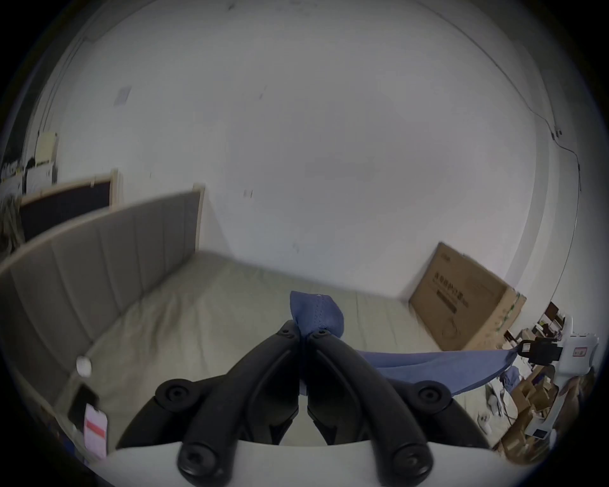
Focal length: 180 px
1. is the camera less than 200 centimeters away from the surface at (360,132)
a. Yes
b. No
a
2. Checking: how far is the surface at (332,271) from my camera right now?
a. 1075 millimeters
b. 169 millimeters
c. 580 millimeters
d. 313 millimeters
a
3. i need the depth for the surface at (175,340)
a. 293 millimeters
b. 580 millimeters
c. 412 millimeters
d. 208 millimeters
c
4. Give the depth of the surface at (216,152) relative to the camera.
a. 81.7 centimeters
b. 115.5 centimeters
a
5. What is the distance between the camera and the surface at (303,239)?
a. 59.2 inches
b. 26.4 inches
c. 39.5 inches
c
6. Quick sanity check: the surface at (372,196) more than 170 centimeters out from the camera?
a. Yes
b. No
b
